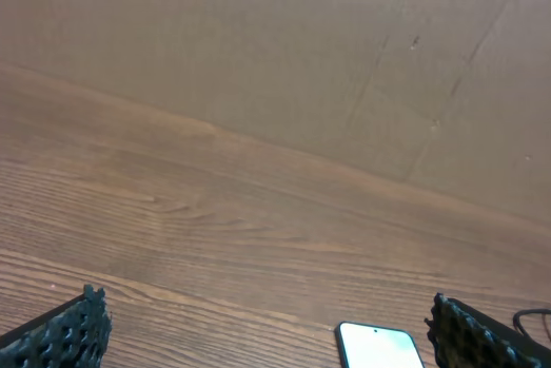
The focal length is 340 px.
[request] Need the left-right offset of the phone wrt the fingertips. Use cm. Round it.
[reply] Right 9 centimeters.
[request] As the gripper's camera sees it, which way, up or down, to aim at the phone?
[reply] Down.
[request] Report the distance the phone lies ahead of the fingertips along the gripper's heading. Use cm. Round it.
[reply] 14 centimeters.
